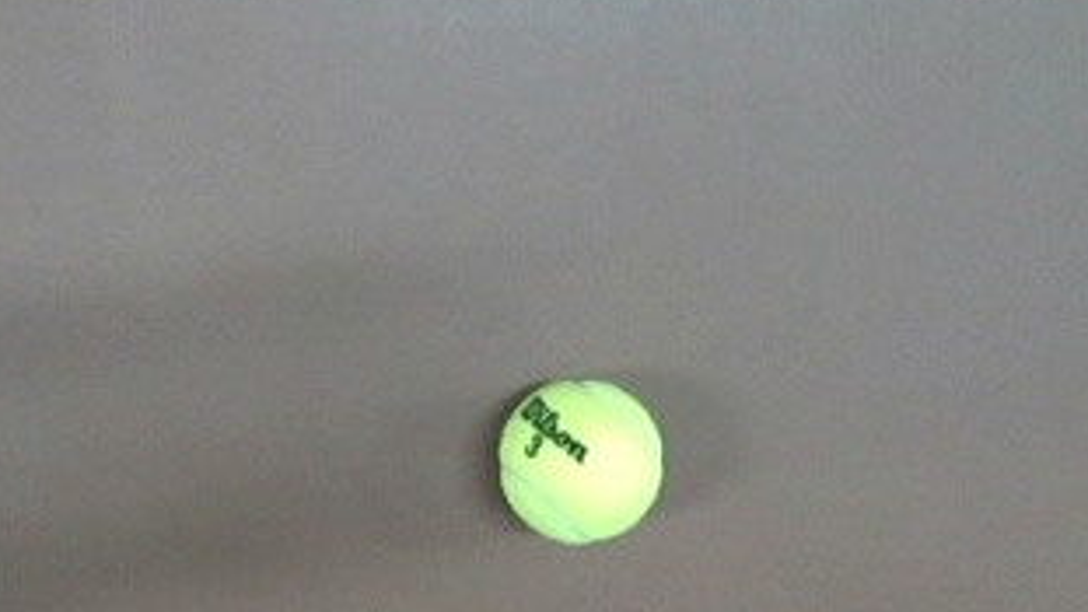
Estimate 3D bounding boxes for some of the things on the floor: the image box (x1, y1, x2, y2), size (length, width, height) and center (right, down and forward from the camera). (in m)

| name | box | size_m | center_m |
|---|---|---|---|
| yellow tennis ball | [497, 381, 665, 546] | [0.064, 0.062, 0.062] | [0.012, 0.062, 0.571] |

